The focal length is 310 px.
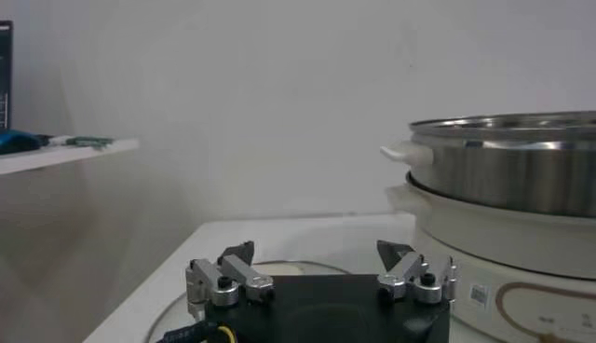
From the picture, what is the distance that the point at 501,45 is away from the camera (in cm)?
62.1

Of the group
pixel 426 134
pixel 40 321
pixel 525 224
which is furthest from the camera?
pixel 40 321

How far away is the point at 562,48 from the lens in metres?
0.61

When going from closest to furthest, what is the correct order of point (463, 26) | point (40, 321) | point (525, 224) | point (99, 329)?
point (525, 224) < point (99, 329) < point (463, 26) < point (40, 321)

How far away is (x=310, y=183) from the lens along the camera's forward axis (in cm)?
71.4

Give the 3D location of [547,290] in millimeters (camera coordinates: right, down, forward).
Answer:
(214, 98, 262)

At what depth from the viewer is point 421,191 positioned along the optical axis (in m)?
0.34

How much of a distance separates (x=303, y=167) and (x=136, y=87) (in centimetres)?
42.2

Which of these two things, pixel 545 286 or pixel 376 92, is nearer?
pixel 545 286

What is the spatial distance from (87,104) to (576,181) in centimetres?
87.4

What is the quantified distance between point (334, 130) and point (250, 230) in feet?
0.94

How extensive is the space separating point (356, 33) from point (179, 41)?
1.255 feet

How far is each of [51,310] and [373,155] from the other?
3.152ft

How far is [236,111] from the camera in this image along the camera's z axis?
0.69m

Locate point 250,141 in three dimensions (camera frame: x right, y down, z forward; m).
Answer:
(-0.110, -0.081, 0.704)

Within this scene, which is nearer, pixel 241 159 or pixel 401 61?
pixel 401 61

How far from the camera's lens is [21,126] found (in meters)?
0.73

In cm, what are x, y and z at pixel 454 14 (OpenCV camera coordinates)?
(31.7, -32.7, 61.6)

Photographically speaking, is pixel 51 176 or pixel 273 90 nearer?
pixel 273 90

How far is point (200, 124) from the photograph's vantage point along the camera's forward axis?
0.70 meters

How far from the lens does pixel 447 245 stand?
0.33m

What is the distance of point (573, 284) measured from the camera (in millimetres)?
253

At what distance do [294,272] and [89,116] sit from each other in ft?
2.03
